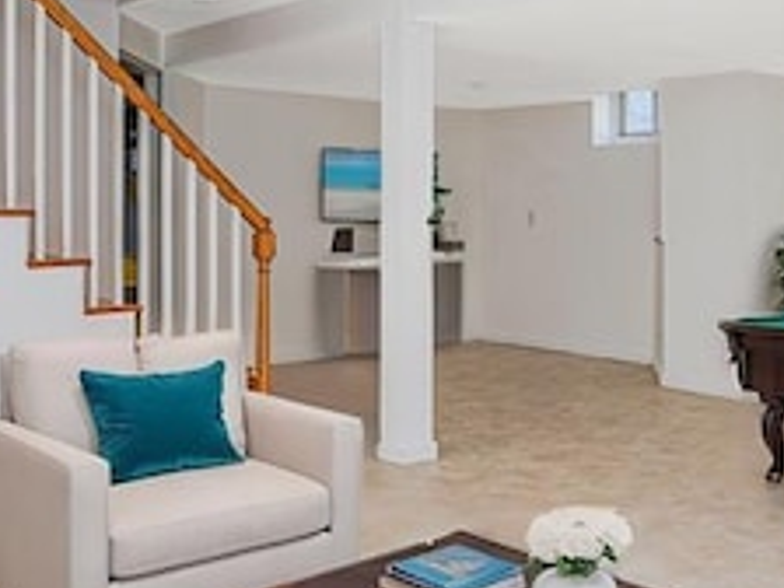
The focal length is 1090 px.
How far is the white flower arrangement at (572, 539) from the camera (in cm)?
220.7
